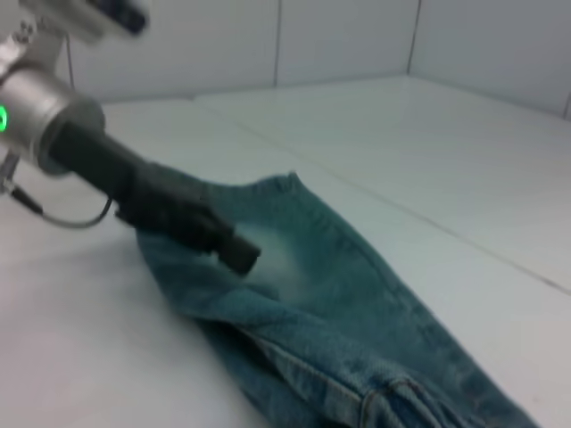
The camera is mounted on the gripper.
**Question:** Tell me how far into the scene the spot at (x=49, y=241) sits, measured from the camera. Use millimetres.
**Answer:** 502 mm

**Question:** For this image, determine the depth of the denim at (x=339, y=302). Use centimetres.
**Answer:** 43 cm

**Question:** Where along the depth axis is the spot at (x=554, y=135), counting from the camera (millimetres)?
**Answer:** 944 mm

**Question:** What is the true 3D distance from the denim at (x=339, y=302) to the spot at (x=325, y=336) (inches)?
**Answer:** 3 in

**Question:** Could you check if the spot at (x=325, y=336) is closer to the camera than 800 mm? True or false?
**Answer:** true

